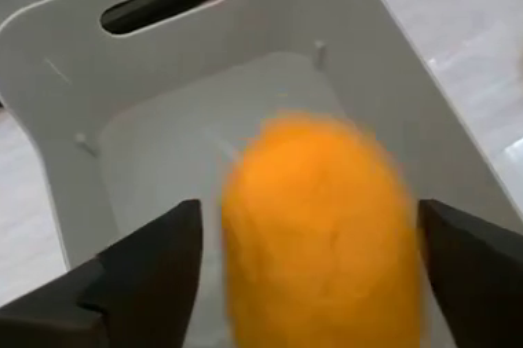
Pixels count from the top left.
<question>What's the horizontal offset of the orange fruit at (x=324, y=252) from the tool tip in this view (cm)?</question>
<answer>Something like 0.3 centimetres right.</answer>
